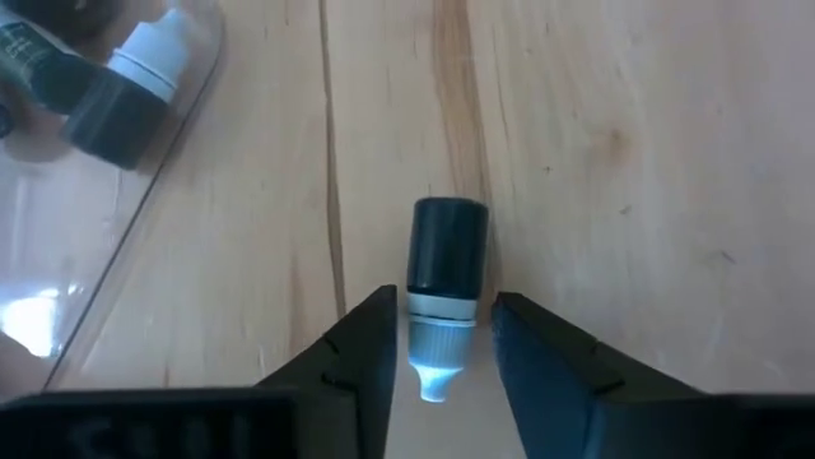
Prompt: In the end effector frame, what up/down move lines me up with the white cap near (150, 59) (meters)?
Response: 0.062 meters up.

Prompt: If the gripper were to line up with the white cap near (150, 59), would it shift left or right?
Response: Left.

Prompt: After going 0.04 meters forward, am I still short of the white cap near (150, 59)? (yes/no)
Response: No.

